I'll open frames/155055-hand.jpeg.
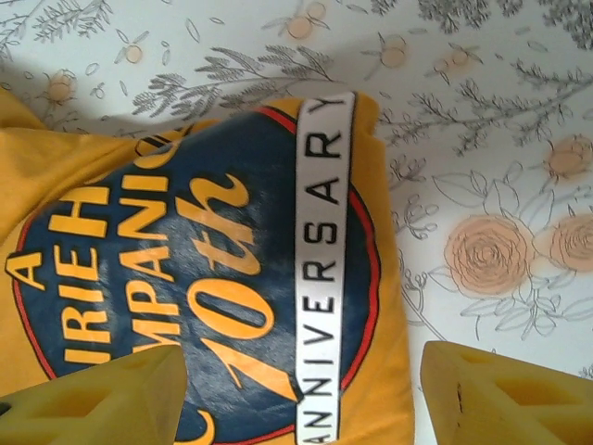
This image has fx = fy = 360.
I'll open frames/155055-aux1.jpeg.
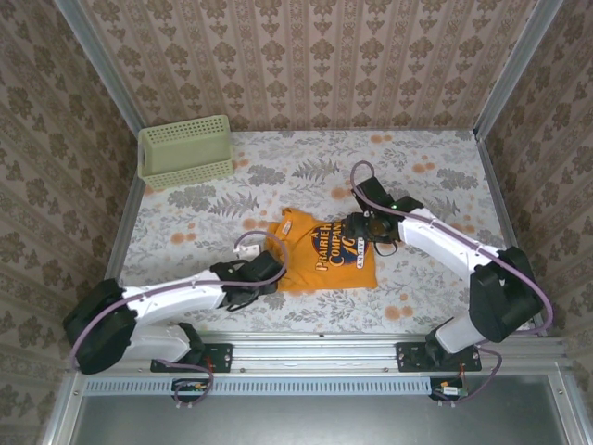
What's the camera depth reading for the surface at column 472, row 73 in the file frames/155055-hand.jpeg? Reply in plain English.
Depth: 16.6 cm.
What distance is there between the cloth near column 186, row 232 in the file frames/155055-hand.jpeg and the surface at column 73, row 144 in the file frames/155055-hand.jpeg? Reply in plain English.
approx 8.6 cm
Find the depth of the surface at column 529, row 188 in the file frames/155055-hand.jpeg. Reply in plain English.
It's 16.5 cm away.
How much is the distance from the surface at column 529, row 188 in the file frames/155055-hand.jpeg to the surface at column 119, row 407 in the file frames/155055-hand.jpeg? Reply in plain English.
Roughly 17.8 cm.
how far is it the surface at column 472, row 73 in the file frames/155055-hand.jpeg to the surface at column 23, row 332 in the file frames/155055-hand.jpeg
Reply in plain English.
They're about 23.8 cm apart.
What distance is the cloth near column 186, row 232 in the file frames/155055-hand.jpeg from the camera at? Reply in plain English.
It's about 13.6 cm away.
